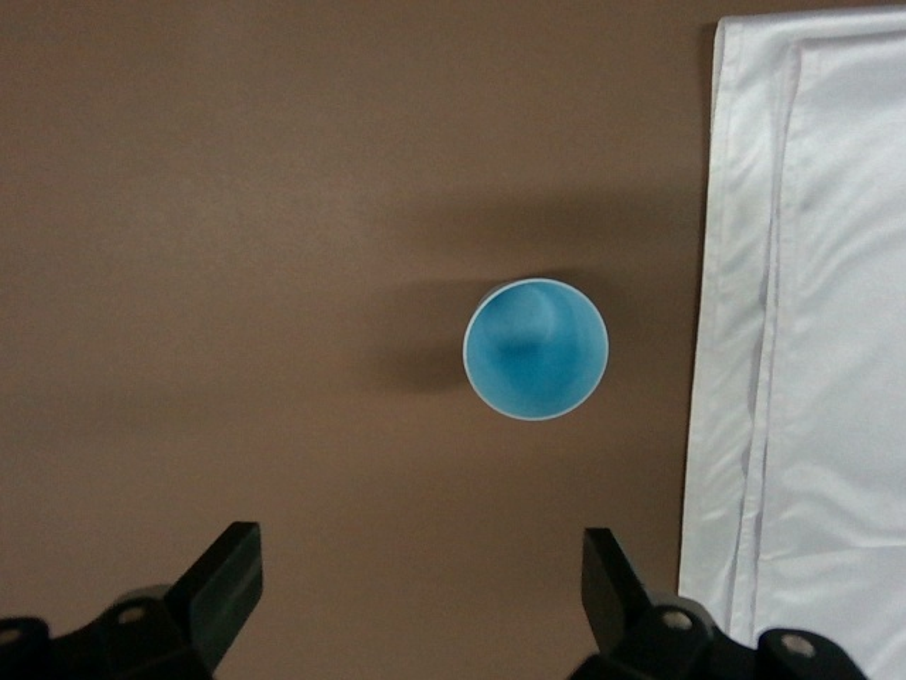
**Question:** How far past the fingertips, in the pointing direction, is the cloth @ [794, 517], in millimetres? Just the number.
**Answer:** 232

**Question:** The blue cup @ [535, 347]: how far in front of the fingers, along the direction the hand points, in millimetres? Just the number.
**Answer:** 211

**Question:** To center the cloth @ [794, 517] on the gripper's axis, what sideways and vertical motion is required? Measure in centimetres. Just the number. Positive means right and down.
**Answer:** (25.9, 8.5)

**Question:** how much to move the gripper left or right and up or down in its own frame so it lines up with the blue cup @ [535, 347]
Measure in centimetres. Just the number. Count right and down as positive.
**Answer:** (6.3, -4.3)

